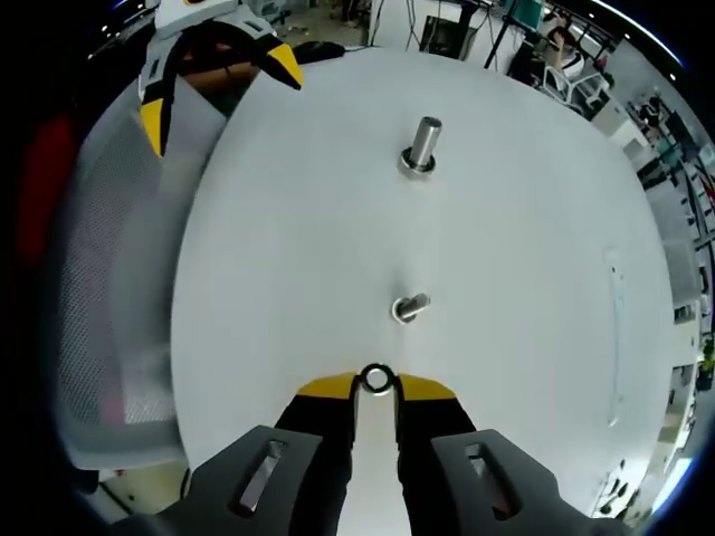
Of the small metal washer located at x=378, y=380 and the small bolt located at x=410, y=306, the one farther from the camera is the small bolt.
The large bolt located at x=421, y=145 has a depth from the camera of 18.3 centimeters.
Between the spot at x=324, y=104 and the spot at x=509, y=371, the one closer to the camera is the spot at x=509, y=371.
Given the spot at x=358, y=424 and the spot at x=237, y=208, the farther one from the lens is the spot at x=237, y=208.
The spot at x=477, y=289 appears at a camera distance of 19.6 centimeters.
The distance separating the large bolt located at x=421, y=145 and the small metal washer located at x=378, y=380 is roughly 18.6 centimeters.
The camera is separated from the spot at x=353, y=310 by 18.5 centimeters.
